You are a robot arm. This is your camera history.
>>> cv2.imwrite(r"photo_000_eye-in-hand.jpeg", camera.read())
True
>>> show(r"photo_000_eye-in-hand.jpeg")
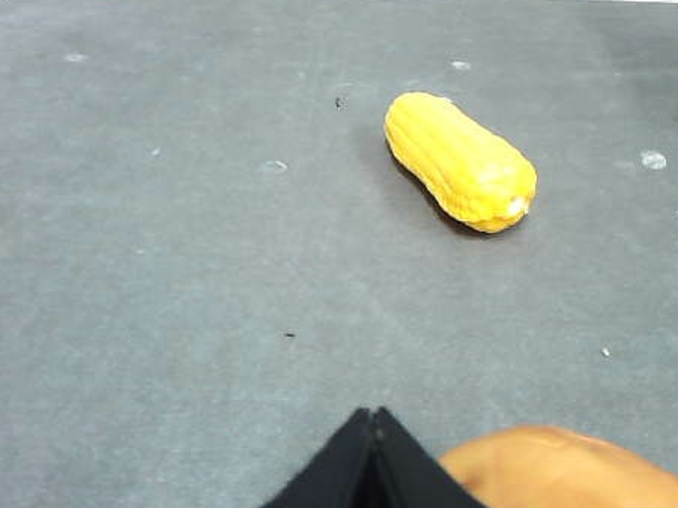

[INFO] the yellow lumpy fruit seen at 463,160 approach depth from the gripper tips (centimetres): 23.8
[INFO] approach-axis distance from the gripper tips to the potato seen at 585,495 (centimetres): 1.0
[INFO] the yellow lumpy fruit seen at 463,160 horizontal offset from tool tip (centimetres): right: 4.5
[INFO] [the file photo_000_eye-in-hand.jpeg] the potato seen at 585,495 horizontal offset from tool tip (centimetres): right: 4.2
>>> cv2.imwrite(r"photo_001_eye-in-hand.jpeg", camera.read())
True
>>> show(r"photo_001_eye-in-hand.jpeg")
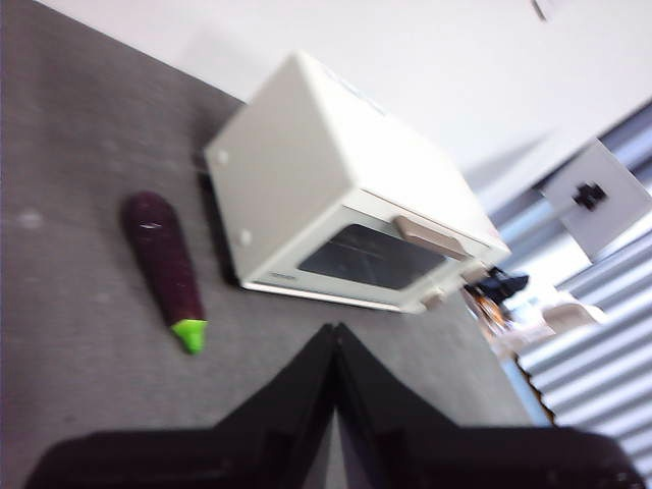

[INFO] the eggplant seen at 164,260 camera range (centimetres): 42.2
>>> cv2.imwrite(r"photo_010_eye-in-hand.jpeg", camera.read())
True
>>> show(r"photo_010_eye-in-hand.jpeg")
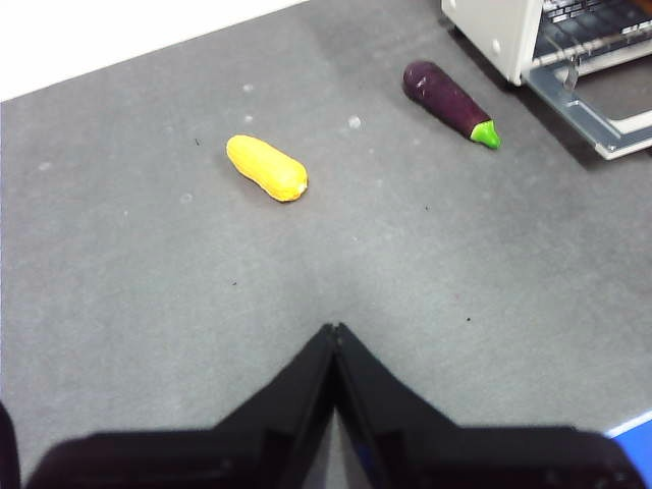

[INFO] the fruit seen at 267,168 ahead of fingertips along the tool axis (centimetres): 40.7
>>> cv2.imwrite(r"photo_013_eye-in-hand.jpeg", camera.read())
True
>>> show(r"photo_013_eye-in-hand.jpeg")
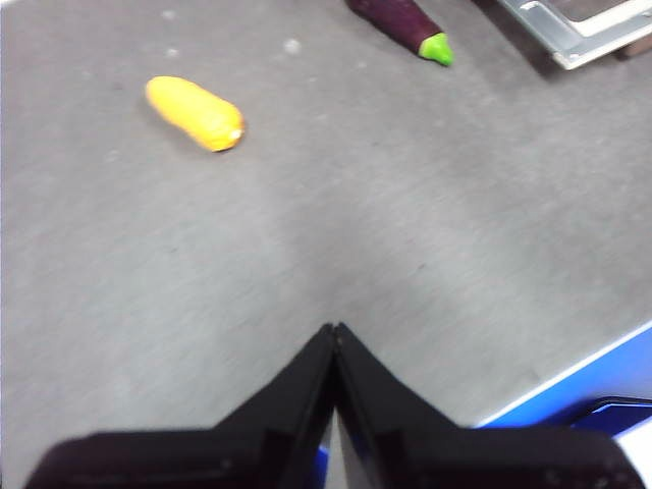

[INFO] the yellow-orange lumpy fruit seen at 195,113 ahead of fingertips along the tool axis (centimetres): 36.6
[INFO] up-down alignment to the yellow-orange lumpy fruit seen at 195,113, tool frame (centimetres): up: 3.3
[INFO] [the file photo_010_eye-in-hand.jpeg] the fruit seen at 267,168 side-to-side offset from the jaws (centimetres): left: 7.5
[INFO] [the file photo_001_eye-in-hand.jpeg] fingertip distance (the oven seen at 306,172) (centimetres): 33.8
